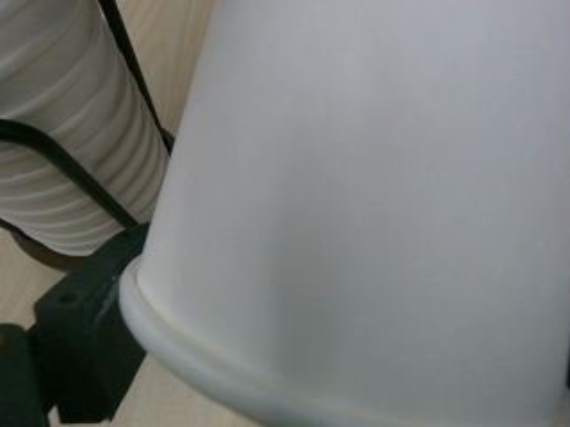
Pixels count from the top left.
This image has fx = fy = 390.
**how far past pixel (40, 347) is pixel (9, 201), depth-wise
I need it in mm. Tell me briefly.**
Close to 93 mm.

**how far is pixel (9, 201) from pixel (138, 43) in real life
I need it in mm. Tell me briefly.**
About 204 mm.

**Tell me how far it is between pixel (40, 347) and pixel (0, 287). I need it in mm. Tell me briefly.**
The distance is about 196 mm.

**Give me the range from the camera to pixel (177, 386). I need it in mm. Tell me briefly.**
That's 200 mm.

**How far does the camera sit from pixel (43, 153), in mm? Tell me briefly.**
About 125 mm from the camera.

**In terms of distance from the camera, by what margin does pixel (138, 43) exceed pixel (102, 310), in mm? Tell me briefly.**
Around 245 mm, I think.

